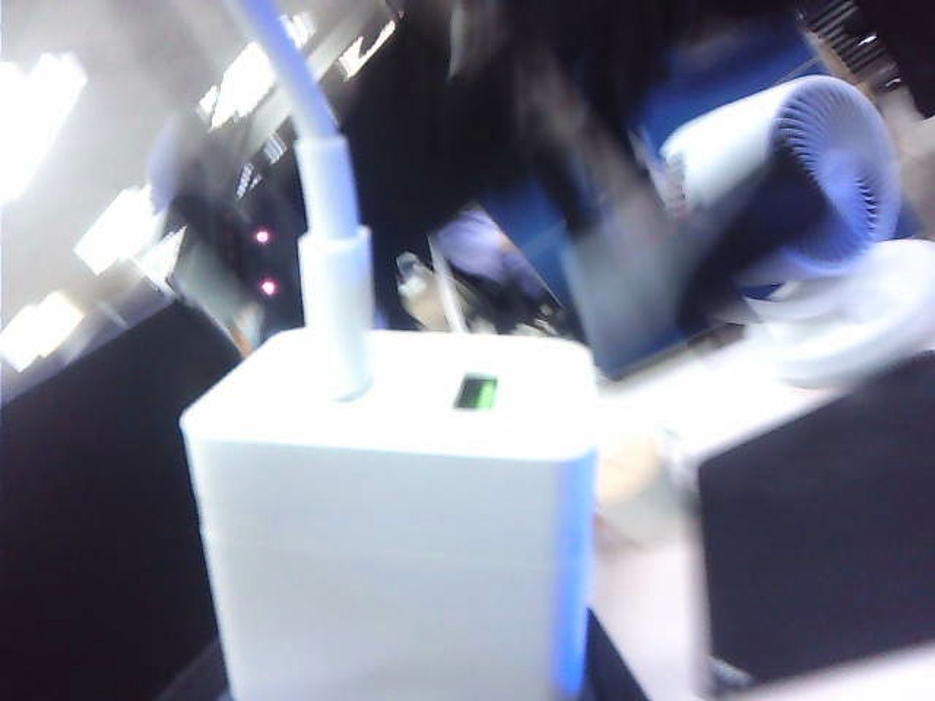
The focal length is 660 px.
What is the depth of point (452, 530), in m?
0.068
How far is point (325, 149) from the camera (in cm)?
7.3
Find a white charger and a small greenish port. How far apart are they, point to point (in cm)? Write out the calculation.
White charger: at (402, 511), depth ~ 6.8 cm
Small greenish port: at (475, 392), depth ~ 7.5 cm
Gap in the image plane ~ 1.4 cm
Depth gap = 7.5 - 6.8 = 0.7 cm
Straight-line distance = sqrt(gap in the image plane**2 + depth gap**2) = sqrt(1.4**2 + 0.7**2) = 1.6 cm
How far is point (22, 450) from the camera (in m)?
0.378
